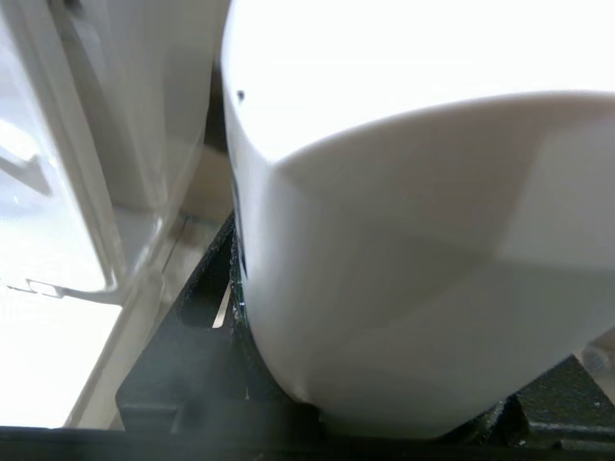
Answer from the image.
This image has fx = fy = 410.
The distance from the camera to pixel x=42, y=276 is 33 cm.
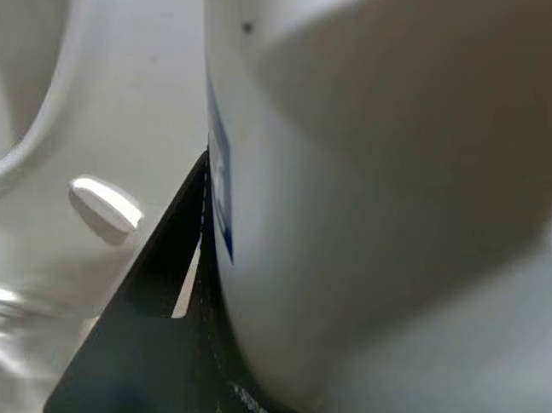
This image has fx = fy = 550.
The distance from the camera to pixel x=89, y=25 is 19 cm.
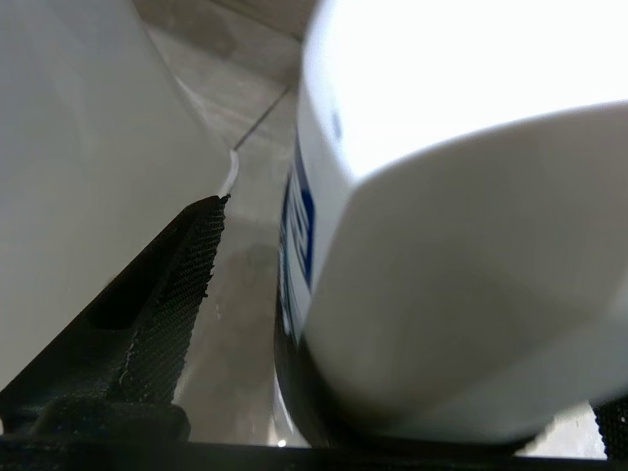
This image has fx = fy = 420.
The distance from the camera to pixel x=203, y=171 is 31 cm.
